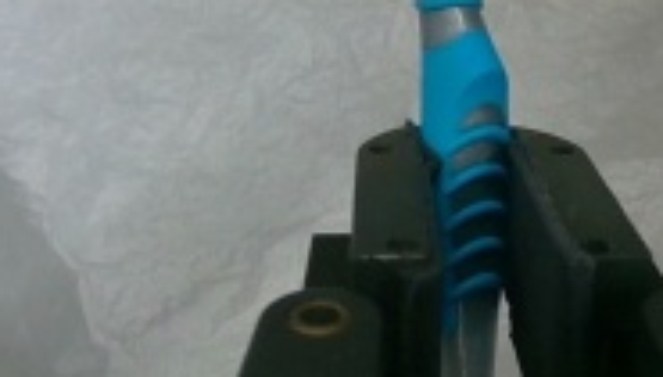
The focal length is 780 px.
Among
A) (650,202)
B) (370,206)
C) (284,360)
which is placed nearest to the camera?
(284,360)

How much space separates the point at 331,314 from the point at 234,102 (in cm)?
13.8

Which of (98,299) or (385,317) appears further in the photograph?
(98,299)

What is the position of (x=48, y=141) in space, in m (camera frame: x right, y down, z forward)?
(-0.072, -0.012, 0.206)

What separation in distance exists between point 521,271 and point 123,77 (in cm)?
14.5

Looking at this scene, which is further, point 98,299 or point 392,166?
point 98,299

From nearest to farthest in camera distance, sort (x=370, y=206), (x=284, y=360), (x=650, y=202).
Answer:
(x=284, y=360) → (x=370, y=206) → (x=650, y=202)

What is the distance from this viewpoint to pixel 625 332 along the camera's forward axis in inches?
2.89

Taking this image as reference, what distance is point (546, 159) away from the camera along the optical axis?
9.6 centimetres

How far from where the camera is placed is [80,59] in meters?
0.21

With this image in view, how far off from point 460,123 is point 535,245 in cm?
2.2

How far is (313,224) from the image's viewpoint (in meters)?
0.20

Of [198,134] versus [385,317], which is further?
[198,134]

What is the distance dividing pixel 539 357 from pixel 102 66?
0.16 m

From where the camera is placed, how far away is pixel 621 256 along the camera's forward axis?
74 millimetres

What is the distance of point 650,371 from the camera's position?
2.61 inches

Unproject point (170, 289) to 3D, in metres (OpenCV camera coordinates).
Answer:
(-0.038, 0.024, 0.193)

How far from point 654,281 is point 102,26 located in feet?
0.58

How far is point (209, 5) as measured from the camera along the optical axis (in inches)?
8.36

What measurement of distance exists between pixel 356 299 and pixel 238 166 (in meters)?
0.13

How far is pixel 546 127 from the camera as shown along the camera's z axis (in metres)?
0.19

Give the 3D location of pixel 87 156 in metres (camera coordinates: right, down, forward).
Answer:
(-0.061, -0.008, 0.204)

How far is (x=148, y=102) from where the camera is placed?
0.677ft
